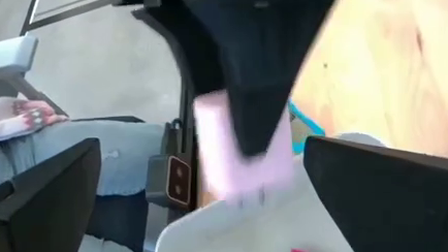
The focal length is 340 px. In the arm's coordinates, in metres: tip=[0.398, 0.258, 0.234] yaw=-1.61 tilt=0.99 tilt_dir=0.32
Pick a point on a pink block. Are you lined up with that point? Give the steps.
Pink block: pixel (245, 179)
Spot straight below the gripper: (315, 244)
Error right in the image ≈ -0.005 m
Error up in the image ≈ 0.008 m
Image right, in the arm's axes = (cos(yaw), sin(yaw)) = (cos(-1.61), sin(-1.61)) = (-0.039, -0.999)
Image up, in the arm's axes = (-sin(yaw), cos(yaw)) = (0.999, -0.039)
Move = error right × image right + error up × image up = -0.005 × (-0.039, -0.999) + 0.008 × (0.999, -0.039) = (0.008, 0.005) m
Target = tip + move = (0.398, 0.258) + (0.008, 0.005) = (0.406, 0.263) m
Distance to move = √(0.008² + 0.005²) = 0.009 m
Lined up (within 0.02 m)? 0.009 < 0.02, so yes
